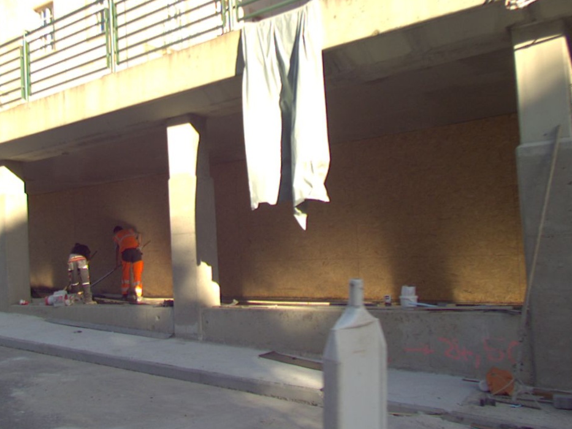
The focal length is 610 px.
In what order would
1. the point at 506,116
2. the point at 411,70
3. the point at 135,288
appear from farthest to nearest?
1. the point at 135,288
2. the point at 506,116
3. the point at 411,70

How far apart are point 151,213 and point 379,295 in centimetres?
541

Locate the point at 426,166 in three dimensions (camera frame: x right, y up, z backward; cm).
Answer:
(219, 75, -1028)

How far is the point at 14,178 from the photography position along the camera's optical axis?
9874 millimetres

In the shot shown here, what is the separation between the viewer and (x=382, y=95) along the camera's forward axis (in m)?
8.07

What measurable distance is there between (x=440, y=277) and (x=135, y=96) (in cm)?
555

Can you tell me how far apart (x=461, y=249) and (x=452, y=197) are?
79 cm

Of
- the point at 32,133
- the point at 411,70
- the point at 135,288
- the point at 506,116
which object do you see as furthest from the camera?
the point at 135,288

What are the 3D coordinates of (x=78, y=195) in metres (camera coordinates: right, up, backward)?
(-5.13, 0.47, -14.57)

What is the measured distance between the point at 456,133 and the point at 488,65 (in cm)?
291

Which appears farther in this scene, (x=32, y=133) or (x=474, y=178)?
(x=474, y=178)

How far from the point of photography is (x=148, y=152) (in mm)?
10410

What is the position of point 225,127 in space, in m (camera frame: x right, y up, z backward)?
(-0.91, 1.26, -9.09)

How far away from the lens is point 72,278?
12178mm

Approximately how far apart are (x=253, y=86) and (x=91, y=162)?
5710mm

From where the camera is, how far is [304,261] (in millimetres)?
11407

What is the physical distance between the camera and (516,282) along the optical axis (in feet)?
31.4

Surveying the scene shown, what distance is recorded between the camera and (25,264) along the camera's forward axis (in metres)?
9.89

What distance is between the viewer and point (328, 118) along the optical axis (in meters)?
6.13

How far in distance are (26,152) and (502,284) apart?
24.6ft

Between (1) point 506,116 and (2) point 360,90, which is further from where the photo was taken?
(1) point 506,116

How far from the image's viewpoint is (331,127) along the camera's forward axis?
20.4 ft

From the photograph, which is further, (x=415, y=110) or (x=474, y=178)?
(x=474, y=178)
